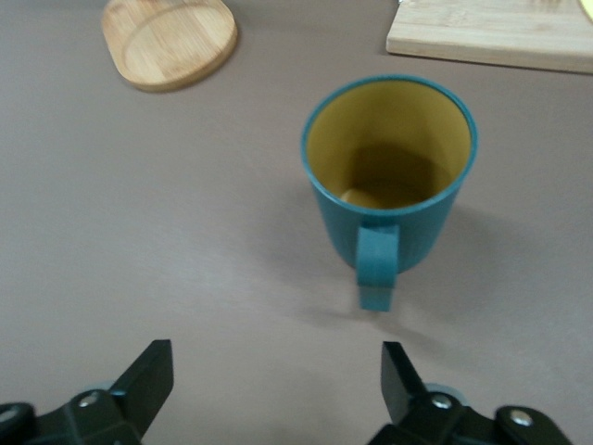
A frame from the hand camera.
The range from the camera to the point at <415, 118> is 202 millimetres.
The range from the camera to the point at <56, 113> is 381 millimetres.
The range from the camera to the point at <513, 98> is 283 millimetres.
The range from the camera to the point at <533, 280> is 221 millimetres.
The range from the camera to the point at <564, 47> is 277 millimetres.
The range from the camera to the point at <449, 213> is 251 millimetres.
